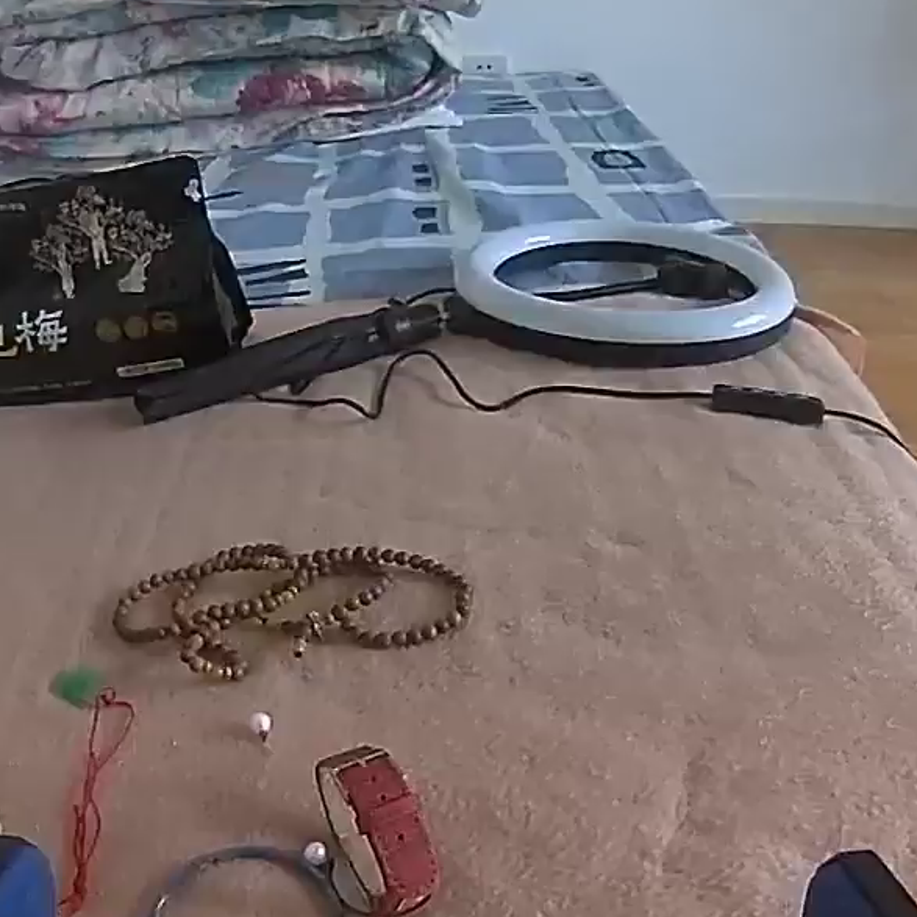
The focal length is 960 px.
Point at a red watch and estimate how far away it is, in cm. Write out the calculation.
Pixel: (381, 864)
Opposite edges: (346, 752), (400, 915)
Size in the image = sqrt((400 - 346)^2 + (915 - 752)^2) = 172 px
Actual size: about 5.5 cm
Distance = focal length * actual size / size in the image = 960 * 5.5 / 172 = 30.7 cm
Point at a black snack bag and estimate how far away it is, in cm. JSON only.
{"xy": [52, 286], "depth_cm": 57.4}
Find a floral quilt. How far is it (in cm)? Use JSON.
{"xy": [269, 25], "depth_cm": 107.1}
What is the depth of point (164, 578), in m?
0.449
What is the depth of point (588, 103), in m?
1.295
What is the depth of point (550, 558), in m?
0.452
